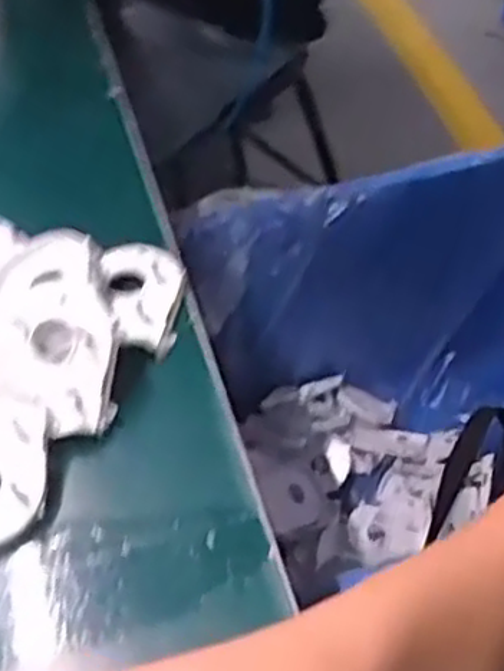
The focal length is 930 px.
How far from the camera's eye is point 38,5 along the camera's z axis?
0.85m

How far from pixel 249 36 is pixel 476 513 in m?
0.60

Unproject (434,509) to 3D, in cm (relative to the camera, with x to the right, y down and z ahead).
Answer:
(18.0, 17.2, 89.3)

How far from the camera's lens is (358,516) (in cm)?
88.1

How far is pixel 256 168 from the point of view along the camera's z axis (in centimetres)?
153.4

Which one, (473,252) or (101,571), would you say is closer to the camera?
(101,571)

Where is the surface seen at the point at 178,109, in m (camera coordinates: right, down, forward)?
(-0.090, -0.276, 1.193)

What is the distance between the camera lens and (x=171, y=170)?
128.1cm

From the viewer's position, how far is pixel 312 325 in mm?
975

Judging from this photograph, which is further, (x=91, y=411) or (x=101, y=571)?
(x=91, y=411)

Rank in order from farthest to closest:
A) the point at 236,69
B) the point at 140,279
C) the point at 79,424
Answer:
the point at 236,69, the point at 140,279, the point at 79,424

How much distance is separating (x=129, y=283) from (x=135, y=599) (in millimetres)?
212

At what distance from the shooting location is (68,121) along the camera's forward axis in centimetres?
90.4

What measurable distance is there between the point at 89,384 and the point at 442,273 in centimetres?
54.8

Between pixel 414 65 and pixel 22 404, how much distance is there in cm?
148.9

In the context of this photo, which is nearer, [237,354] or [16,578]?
[16,578]

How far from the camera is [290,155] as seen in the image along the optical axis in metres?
1.50

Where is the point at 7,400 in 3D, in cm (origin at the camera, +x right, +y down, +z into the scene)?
(-12.8, 3.5, 49.2)

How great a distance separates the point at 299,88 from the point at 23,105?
1.757ft

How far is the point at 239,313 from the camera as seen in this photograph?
941 mm

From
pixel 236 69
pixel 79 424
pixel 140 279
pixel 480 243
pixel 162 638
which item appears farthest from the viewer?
pixel 236 69

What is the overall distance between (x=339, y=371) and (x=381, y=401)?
0.190ft

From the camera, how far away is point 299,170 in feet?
5.03
